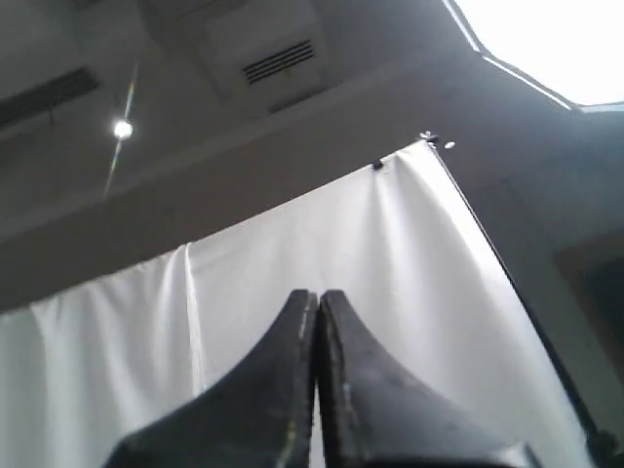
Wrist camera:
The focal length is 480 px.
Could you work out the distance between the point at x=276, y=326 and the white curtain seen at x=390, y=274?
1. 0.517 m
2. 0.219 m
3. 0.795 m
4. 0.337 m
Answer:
3
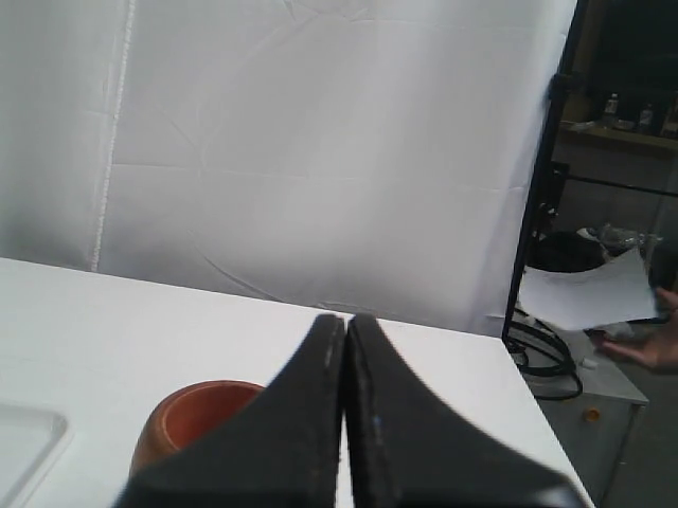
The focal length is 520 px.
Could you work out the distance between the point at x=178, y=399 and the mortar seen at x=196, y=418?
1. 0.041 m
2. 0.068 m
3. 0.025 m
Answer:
3
